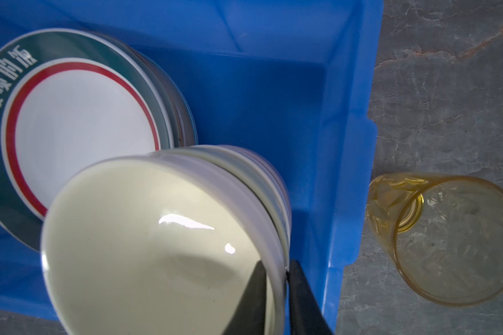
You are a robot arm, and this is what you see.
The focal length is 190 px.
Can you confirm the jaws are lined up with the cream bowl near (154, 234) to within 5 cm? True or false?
false
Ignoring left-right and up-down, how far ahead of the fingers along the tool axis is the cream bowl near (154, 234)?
2.7 cm
